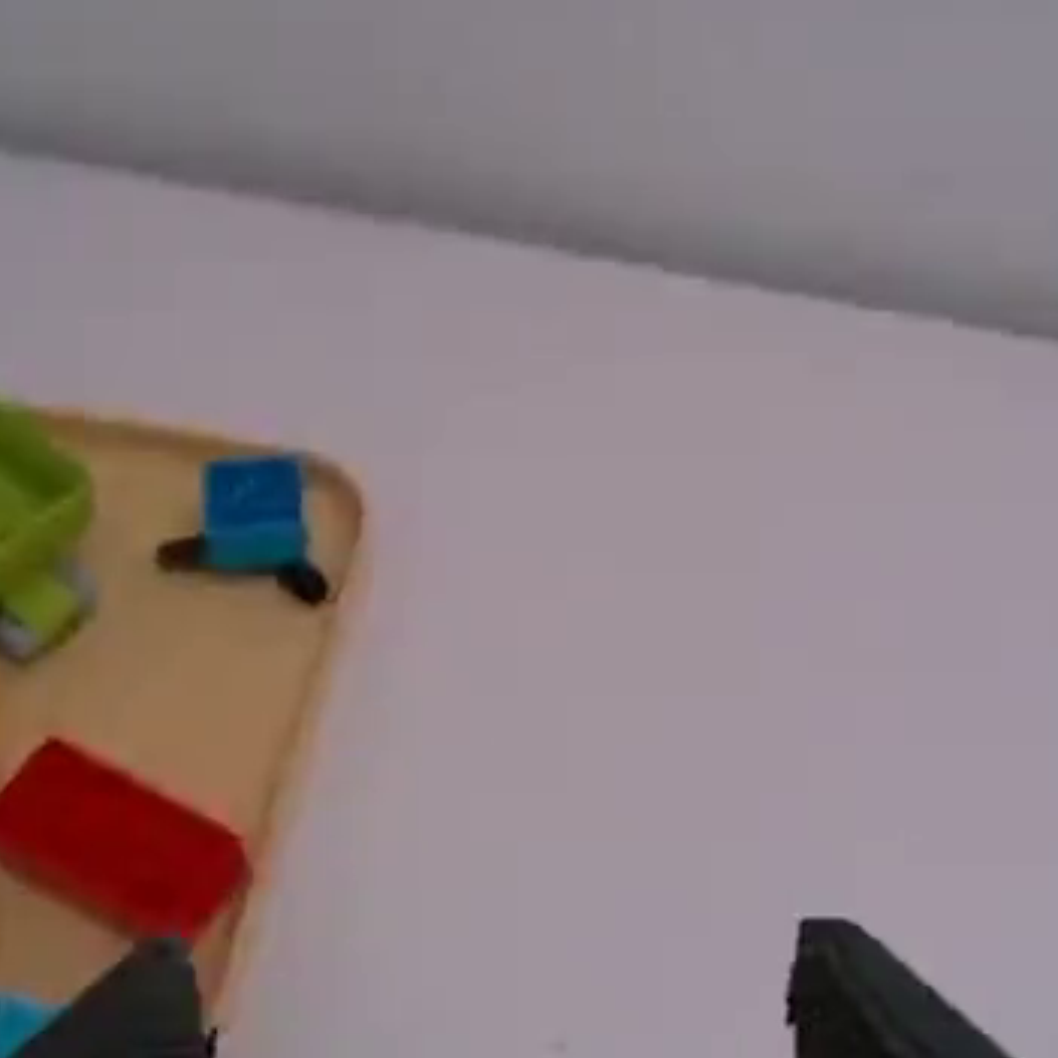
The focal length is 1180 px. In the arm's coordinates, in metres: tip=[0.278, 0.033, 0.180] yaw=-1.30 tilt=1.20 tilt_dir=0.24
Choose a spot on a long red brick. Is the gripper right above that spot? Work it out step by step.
Long red brick: pixel (116, 839)
Where the gripper would land: below the picture
Gap right in the picture: about -0.087 m
Gap up in the picture: about 0.117 m
Picture right, in the arm's axes = (cos(yaw), sin(yaw)) = (cos(-1.30), sin(-1.30)) = (0.267, -0.964)
Picture up, in the arm's axes = (-sin(yaw), cos(yaw)) = (0.964, 0.267)
Move = gap right * picture right + gap up * picture up = -0.087 * (0.267, -0.964) + 0.117 * (0.964, 0.267) = (0.090, 0.115) m
Goal = tip + move = (0.278, 0.033) + (0.090, 0.115) = (0.368, 0.148) m
Distance to move = sqrt(0.090^2 + 0.115^2) = 0.146 m
Lined up (within 0.02 m)? 0.146 >= 0.02, so no
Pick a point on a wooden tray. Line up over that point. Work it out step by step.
Wooden tray: pixel (176, 664)
Where the gripper would land: below the picture
Gap right in the picture: about -0.087 m
Gap up in the picture: about 0.189 m
Picture right, in the arm's axes = (cos(yaw), sin(yaw)) = (cos(-1.30), sin(-1.30)) = (0.267, -0.964)
Picture up, in the arm's axes = (-sin(yaw), cos(yaw)) = (0.964, 0.267)
Move = gap right * picture right + gap up * picture up = -0.087 * (0.267, -0.964) + 0.189 * (0.964, 0.267) = (0.159, 0.134) m
Goal = tip + move = (0.278, 0.033) + (0.159, 0.134) = (0.437, 0.167) m
Distance to move = sqrt(0.159^2 + 0.134^2) = 0.208 m
Lined up to begin with (within 0.02 m)? 0.208 >= 0.02, so no
